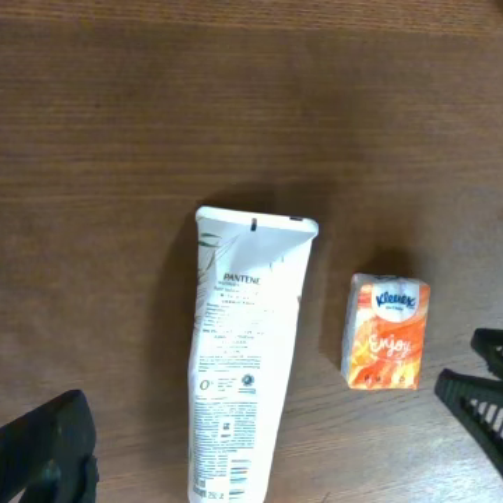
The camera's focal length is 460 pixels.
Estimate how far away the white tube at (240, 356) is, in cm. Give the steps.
True span ≈ 6.0 cm
Endpoints: (192, 354), (291, 359)
Apparent span = sqrt((291 - 192)^2 + (359 - 354)^2) = 99 px
Depth = focal length * true span / apparent span = 460 * 6.0 / 99 = 27.9 cm
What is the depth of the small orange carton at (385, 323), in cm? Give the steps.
True span ≈ 7.6 cm
Endpoints: (377, 388), (391, 277)
Apparent span = sqrt((391 - 377)^2 + (388 - 277)^2) = 112 px
Depth = focal length * true span / apparent span = 460 * 7.6 / 112 = 31.2 cm
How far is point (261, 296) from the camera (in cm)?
26.9
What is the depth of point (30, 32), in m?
0.24
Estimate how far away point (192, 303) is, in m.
0.29
